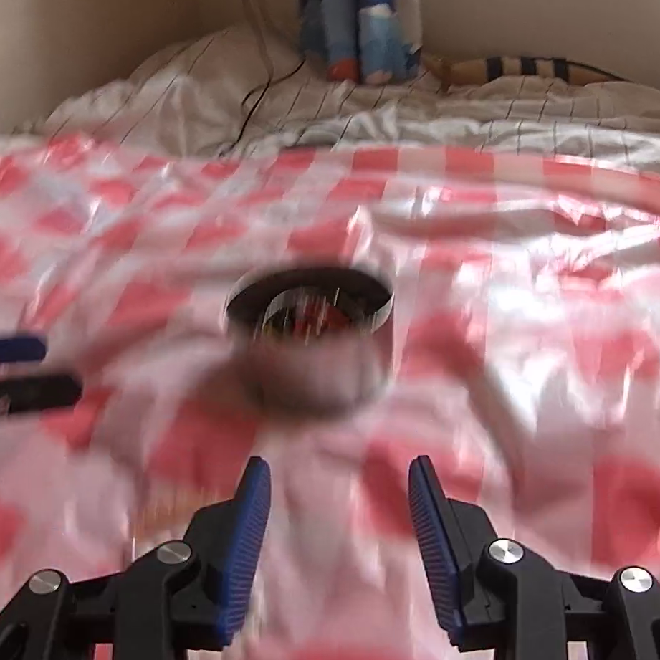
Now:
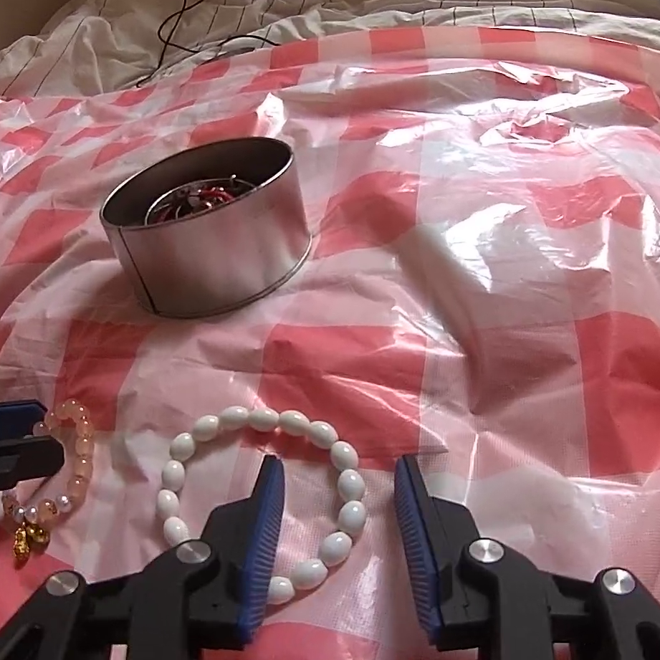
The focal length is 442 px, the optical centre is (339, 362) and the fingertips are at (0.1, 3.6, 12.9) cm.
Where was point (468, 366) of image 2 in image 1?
[513, 490]
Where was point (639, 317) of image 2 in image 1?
[641, 461]
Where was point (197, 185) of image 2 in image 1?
[303, 292]
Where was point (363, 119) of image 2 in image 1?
[439, 246]
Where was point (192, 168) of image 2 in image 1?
[301, 278]
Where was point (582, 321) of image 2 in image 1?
[598, 462]
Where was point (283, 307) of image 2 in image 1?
[374, 423]
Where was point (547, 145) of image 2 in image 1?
[591, 290]
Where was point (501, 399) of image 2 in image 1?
[534, 515]
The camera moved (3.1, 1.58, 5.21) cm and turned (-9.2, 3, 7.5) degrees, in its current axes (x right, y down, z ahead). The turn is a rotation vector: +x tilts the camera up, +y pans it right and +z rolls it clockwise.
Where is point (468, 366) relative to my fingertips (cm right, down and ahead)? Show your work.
Match in image 1: (513, 490)
Lens distortion: too large to triangulate
Estimated depth ≈ 14.8 cm
Right of the camera = (x − centre x) × depth / focal length = (468 − 339) × 14.8 / 442 = 4.3 cm
Down from the camera = (y − centre y) × depth / focal length = (366 − 362) × 14.8 / 442 = 0.1 cm
From the fingertips = (right, down, depth) − fingertips = (4.3, 0.1, 14.8) − (0.1, 3.6, 12.9) = (4.2, -3.5, 1.9) cm
Would the fingertips close on that exact spot? no
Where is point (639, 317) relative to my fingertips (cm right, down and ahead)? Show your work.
Match in image 1: (641, 461)
Lens distortion: too large to triangulate
Estimated depth ≈ 13.2 cm
Right of the camera ≈ 10.8 cm
Down from the camera ≈ -1.7 cm
From the fingertips = (right, down, depth) − fingertips = (10.8, -1.7, 13.2) − (0.1, 3.6, 12.9) = (10.7, -5.3, 0.3) cm
Would the fingertips close on that exact spot? no
